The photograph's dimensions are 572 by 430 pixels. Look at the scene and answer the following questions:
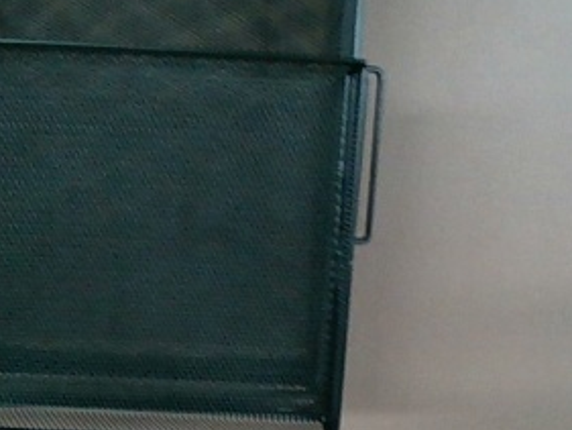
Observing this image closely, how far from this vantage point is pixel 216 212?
20.67 inches

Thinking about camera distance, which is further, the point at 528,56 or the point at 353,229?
the point at 528,56

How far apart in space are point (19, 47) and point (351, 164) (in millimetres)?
174

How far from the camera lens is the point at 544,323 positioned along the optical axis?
570 mm

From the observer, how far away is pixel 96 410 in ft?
1.39

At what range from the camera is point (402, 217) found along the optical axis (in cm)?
55.6

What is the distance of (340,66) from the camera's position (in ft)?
1.33

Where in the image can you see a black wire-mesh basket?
[112, 145]

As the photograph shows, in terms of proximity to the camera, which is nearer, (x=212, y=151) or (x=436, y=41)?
(x=212, y=151)

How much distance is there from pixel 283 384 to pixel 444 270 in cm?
14.1

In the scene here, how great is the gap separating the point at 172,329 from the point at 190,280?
3.8 cm

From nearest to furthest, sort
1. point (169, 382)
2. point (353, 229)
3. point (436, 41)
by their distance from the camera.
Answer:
point (353, 229) → point (169, 382) → point (436, 41)

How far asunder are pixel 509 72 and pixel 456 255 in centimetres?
12.8

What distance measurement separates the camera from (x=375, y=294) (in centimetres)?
56.0

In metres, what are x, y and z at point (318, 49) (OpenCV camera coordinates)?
(0.021, -0.108, 0.541)

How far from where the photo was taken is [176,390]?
1.530 feet

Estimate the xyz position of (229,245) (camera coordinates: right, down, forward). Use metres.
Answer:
(-0.039, 0.021, 0.530)

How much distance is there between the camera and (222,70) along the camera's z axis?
0.43 metres
